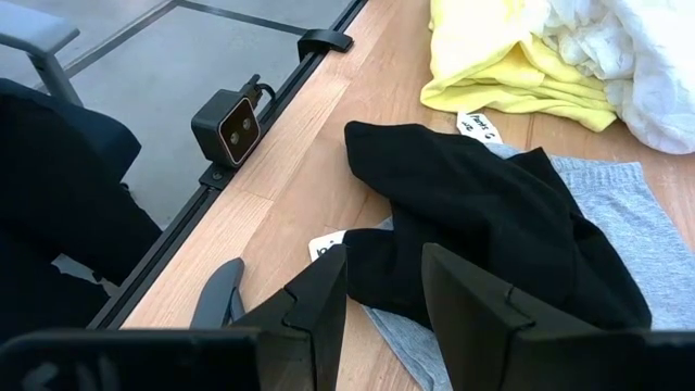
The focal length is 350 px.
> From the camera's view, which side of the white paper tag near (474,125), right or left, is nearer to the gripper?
Left.
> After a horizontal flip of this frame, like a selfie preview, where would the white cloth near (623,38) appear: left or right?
Left.
